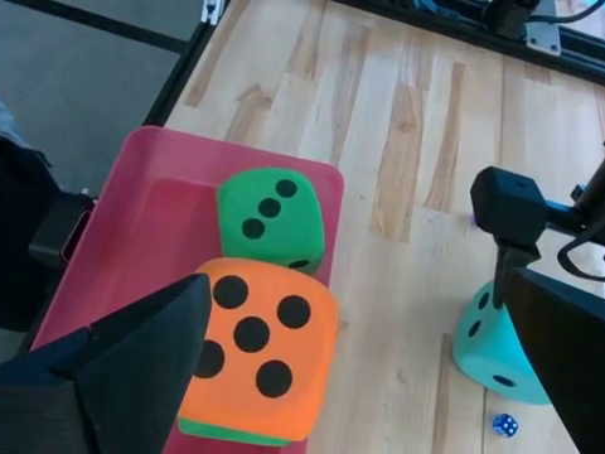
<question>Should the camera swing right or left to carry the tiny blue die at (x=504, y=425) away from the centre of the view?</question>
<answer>left</answer>
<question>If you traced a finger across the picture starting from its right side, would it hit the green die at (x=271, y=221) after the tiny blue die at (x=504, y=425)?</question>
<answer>yes</answer>
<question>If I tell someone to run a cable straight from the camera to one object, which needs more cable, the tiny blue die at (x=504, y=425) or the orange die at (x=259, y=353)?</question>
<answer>the tiny blue die</answer>
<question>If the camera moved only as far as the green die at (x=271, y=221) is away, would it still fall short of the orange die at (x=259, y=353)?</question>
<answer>no</answer>
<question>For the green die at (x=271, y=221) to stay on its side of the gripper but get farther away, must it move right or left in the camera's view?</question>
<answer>left</answer>
